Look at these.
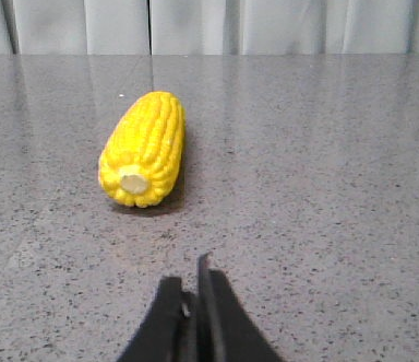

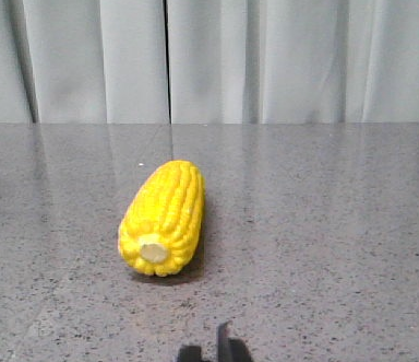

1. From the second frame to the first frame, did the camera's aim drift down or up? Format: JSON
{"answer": "down"}
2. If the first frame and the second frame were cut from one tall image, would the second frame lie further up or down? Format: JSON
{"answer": "up"}
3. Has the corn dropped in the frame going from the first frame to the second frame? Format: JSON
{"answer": "yes"}
